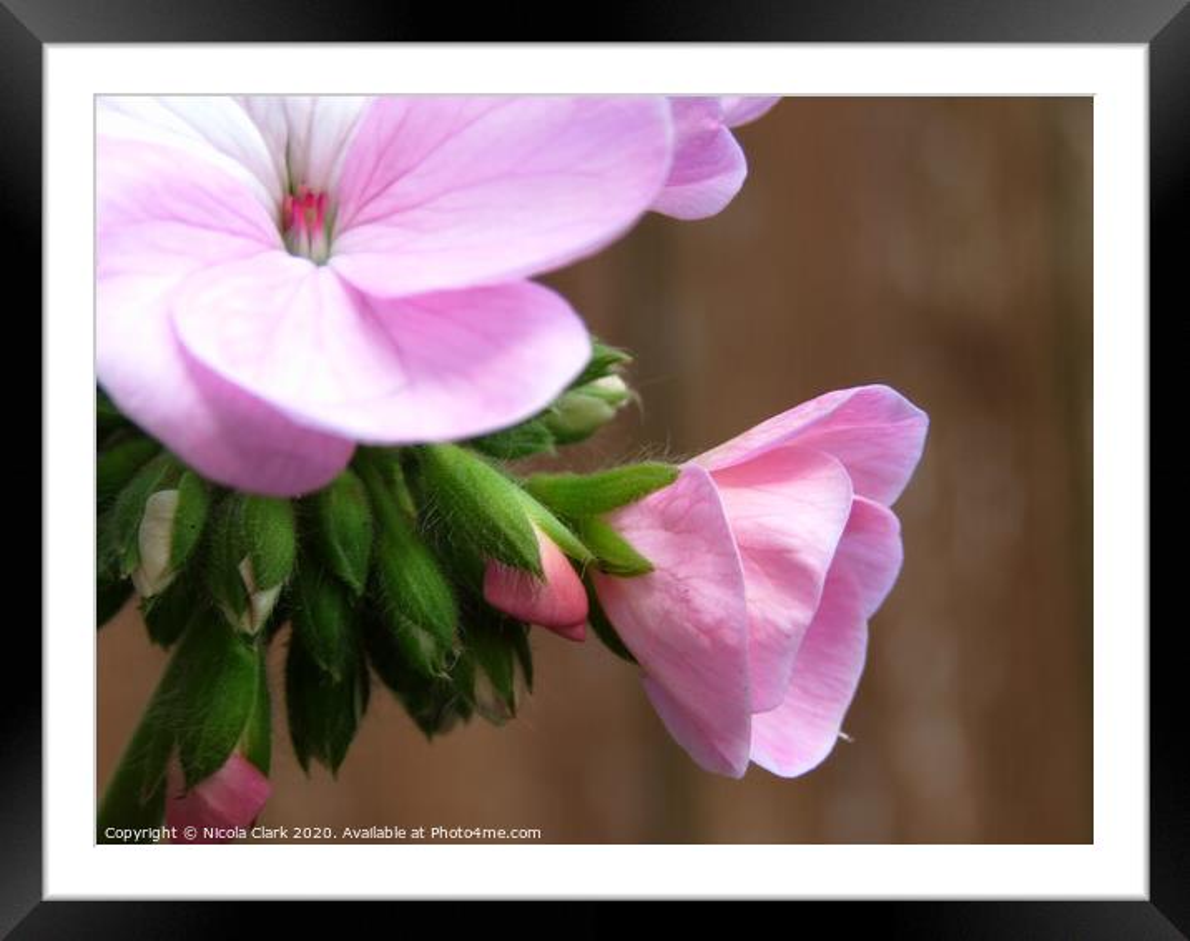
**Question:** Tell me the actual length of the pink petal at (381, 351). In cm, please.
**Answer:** about 2.2 centimeters

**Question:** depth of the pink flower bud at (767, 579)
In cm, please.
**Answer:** about 13.4 centimeters

